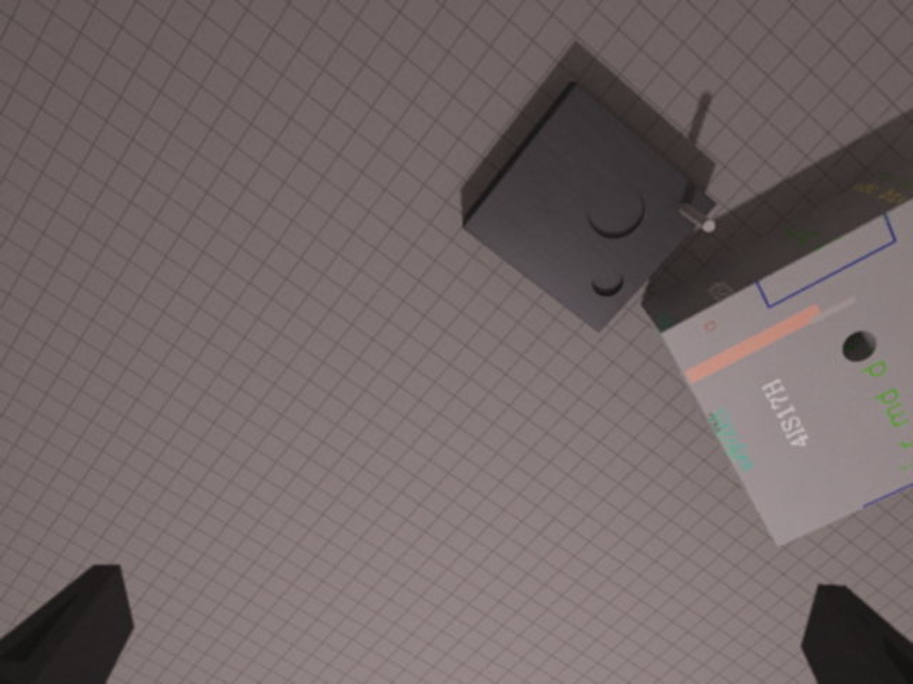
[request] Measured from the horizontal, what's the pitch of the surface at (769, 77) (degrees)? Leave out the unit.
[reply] 0
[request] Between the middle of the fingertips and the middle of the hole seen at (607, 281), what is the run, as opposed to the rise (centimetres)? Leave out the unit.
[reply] 8.8
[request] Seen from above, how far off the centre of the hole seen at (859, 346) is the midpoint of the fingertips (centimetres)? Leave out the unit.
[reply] 21.7
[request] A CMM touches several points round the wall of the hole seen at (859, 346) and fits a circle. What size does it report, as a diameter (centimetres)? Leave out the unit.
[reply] 1.8
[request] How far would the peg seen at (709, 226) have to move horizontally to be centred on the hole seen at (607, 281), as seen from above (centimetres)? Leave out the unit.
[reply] 5.4
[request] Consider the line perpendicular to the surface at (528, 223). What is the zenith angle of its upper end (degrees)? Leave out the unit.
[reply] 0
